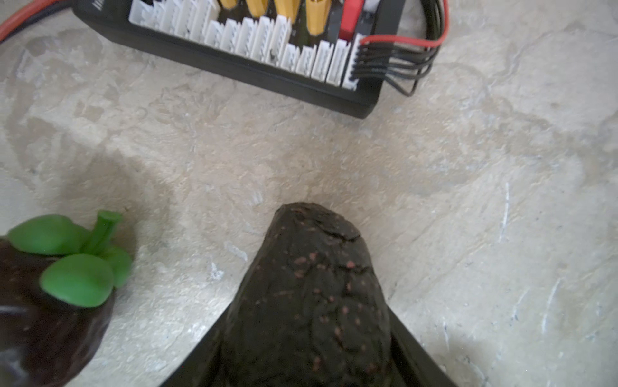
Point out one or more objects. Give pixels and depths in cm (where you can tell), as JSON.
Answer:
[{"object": "connector board", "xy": [254, 56], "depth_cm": 9.4}, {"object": "avocado", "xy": [311, 284]}]

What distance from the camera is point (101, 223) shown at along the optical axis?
0.09 meters

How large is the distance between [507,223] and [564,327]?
5.5cm

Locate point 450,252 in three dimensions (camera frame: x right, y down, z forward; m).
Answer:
(0.072, 0.028, 0.109)

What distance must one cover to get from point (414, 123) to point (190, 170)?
0.12 meters

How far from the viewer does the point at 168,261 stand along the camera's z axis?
0.366 feet

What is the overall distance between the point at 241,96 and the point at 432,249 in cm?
12.0

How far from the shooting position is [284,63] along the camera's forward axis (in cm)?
9.4

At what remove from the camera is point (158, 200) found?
0.366 feet

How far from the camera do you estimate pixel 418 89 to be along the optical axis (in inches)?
4.28

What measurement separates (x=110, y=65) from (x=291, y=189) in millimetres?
111

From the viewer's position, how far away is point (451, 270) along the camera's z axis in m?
0.11

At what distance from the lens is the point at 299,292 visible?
59mm

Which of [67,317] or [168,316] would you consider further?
[168,316]

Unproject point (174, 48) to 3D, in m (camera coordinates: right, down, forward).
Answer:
(-0.061, -0.061, 0.099)

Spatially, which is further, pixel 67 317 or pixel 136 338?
pixel 136 338

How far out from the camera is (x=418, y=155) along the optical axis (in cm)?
10.9
